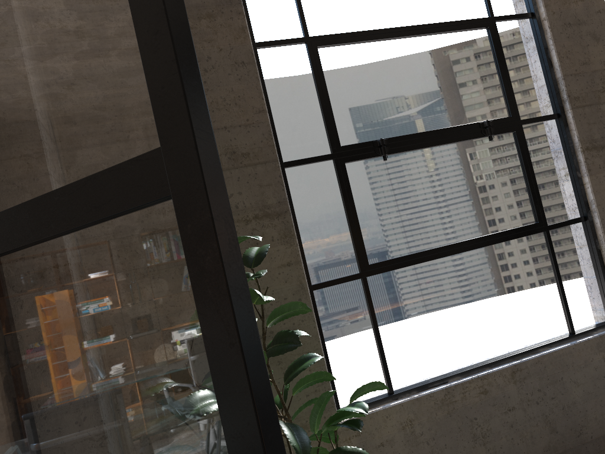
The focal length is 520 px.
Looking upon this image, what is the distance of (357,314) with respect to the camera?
2633 mm

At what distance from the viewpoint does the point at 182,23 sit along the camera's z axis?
20.5 inches

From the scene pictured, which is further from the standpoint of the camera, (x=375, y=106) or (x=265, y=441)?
(x=375, y=106)

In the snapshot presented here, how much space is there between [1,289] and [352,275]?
207 centimetres

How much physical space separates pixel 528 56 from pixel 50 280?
315 centimetres

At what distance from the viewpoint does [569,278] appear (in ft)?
9.84

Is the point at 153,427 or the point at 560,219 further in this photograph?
the point at 560,219

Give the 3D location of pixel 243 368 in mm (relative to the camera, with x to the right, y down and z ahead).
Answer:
(-55, 132, 488)

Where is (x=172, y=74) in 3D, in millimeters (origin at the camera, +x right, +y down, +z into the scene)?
(-125, -147, 504)

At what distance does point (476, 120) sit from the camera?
9.67ft

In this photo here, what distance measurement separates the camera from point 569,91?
305 cm

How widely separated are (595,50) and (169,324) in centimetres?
341

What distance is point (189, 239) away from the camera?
51 centimetres

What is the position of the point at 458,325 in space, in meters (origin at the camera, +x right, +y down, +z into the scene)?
(0.82, 0.52, 2.78)

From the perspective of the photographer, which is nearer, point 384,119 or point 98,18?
point 98,18

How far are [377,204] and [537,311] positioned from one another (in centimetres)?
111

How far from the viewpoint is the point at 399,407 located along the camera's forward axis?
2564 mm

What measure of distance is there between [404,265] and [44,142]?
2.28 meters

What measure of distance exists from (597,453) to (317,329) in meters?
1.73

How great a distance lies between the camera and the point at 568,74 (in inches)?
121

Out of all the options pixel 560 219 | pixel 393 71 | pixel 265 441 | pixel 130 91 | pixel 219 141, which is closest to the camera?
pixel 265 441

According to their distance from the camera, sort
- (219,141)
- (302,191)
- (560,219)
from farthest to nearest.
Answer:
(560,219), (302,191), (219,141)

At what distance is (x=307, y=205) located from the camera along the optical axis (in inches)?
103
